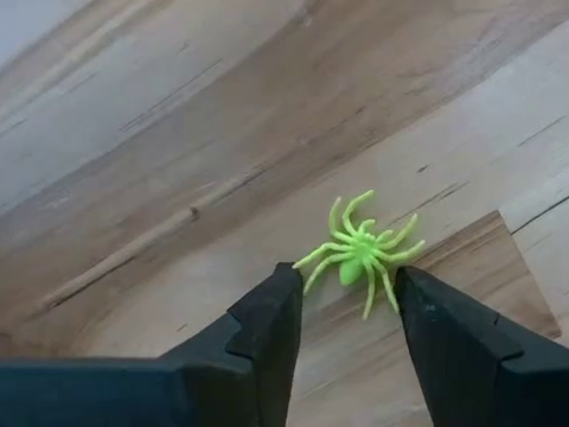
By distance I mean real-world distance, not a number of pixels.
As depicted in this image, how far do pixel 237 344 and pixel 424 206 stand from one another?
57 mm

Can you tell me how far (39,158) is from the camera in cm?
10.4

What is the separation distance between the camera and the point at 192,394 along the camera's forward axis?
0.117 ft

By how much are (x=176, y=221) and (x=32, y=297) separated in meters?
0.048

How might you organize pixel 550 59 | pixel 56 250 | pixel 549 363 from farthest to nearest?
pixel 56 250 > pixel 550 59 > pixel 549 363

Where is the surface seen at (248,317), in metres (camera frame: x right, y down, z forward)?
(-0.007, 0.019, 0.073)

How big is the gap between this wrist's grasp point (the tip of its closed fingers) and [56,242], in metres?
0.083

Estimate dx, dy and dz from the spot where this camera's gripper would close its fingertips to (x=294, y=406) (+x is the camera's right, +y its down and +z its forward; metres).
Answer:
(-0.018, 0.036, 0.002)

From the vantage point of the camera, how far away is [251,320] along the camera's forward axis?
0.071 m

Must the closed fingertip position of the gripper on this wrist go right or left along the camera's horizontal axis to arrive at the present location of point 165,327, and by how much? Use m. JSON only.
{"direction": "left", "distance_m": 0.054}

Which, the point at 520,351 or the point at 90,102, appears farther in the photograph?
the point at 90,102

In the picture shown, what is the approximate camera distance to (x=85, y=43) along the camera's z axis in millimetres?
97

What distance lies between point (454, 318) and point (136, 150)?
0.274ft

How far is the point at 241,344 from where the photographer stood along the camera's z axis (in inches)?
2.48

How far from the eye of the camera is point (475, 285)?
96mm

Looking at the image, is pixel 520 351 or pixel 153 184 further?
pixel 153 184

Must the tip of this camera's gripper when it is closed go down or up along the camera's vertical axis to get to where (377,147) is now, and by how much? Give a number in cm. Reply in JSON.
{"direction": "up", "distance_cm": 3.6}

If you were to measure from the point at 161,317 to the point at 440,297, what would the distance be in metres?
0.074

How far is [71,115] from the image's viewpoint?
3.97 inches

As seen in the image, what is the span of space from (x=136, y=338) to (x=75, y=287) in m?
0.022

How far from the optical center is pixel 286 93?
9.3 centimetres

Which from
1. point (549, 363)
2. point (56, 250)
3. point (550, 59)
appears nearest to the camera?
point (549, 363)

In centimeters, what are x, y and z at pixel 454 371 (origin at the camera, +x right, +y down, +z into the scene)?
(3.3, 3.0, 7.0)

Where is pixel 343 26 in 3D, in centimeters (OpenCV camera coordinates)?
(1.4, -4.3, 8.8)

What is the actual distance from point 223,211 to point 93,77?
0.045m

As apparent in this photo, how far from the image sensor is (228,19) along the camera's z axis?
0.091 m

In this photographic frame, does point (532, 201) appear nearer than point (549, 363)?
No
